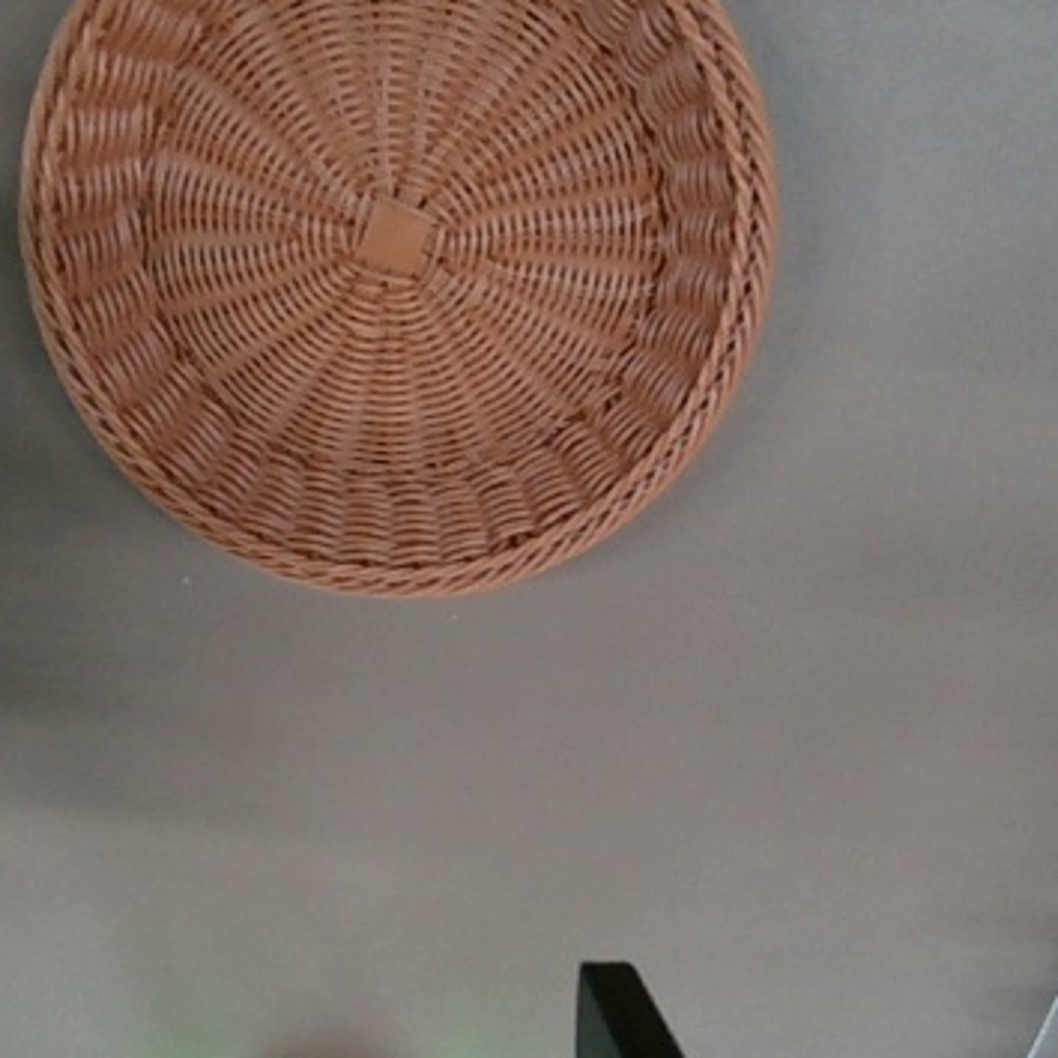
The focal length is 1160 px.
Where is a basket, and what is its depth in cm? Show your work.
Location: (401, 183)
Edge pixels: (25, 224), (772, 224)
Span in the image = 772 - 25 = 747 px
True span: about 29.0 cm
Distance from the camera = focal length * true span / span in the image = 1160 * 29.0 / 747 = 45.0 cm
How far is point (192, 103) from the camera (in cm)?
47.2
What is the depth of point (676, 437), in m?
0.470
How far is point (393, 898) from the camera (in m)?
0.654
